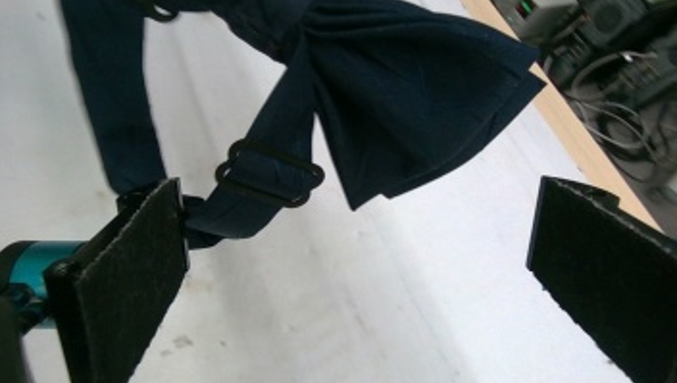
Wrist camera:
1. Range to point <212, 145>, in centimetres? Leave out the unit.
27.6
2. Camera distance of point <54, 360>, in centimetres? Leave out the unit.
19.8
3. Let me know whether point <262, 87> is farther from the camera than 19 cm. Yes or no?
yes
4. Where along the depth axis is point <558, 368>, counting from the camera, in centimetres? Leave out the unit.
28.0
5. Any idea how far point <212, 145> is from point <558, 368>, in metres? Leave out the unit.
0.270
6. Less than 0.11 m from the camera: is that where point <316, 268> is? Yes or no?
no
